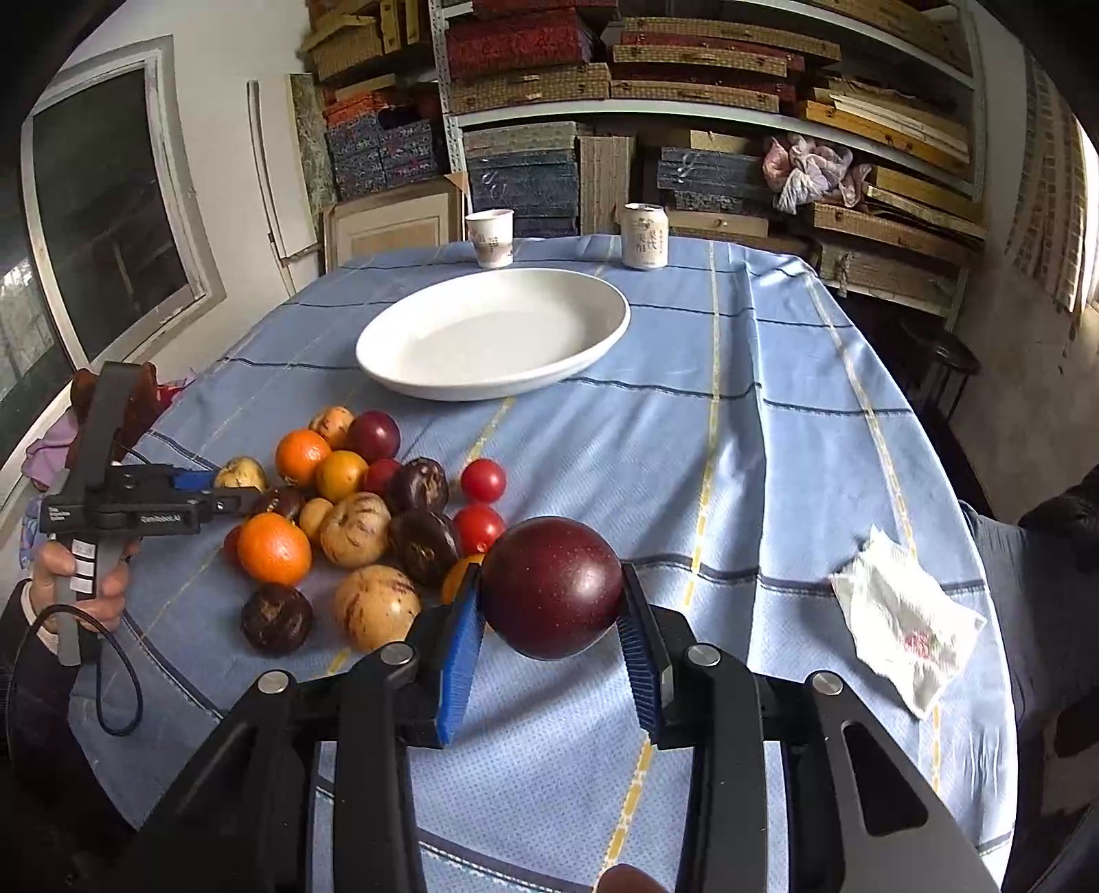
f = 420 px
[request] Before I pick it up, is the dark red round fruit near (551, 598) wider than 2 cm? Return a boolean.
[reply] True
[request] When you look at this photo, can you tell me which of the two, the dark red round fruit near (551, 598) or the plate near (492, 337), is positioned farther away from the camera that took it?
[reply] plate
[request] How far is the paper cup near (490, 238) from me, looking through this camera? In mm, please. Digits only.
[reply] 546
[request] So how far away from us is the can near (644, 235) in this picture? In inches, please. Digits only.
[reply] 19.3
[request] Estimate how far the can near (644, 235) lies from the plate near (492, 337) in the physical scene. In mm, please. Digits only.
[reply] 269
